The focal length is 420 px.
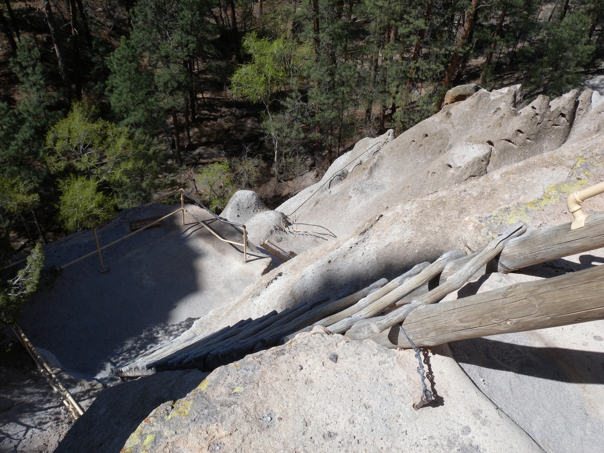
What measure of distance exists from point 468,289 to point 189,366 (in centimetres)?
372

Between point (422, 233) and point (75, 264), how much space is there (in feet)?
31.3

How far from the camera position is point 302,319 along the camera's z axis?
4.99 m

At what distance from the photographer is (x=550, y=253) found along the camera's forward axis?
366 centimetres

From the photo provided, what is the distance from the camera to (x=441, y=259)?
421 centimetres

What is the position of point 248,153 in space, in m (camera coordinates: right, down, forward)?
(-3.76, -5.16, 30.03)

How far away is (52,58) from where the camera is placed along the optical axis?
95.0 ft

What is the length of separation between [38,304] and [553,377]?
430 inches

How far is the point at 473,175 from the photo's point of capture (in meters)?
11.3

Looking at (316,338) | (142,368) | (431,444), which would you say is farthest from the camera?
(142,368)

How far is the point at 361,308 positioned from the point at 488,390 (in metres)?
1.35

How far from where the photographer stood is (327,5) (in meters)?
22.8

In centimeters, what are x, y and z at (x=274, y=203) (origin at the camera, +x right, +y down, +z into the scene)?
(-182, -151, 2775)

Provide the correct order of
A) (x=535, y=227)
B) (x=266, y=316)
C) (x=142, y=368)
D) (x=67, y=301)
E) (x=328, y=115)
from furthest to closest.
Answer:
(x=328, y=115) → (x=67, y=301) → (x=142, y=368) → (x=266, y=316) → (x=535, y=227)

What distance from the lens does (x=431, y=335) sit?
3.49 m

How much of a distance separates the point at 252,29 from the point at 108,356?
98.1 ft

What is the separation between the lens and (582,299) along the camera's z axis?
2402 mm

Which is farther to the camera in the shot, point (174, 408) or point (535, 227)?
point (535, 227)

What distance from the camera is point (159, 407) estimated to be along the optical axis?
3.48 m

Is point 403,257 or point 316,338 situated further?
point 403,257

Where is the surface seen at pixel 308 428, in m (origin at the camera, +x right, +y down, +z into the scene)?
(0.05, 1.63, 3.42)

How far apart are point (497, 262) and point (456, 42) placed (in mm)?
18850

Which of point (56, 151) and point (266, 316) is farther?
point (56, 151)
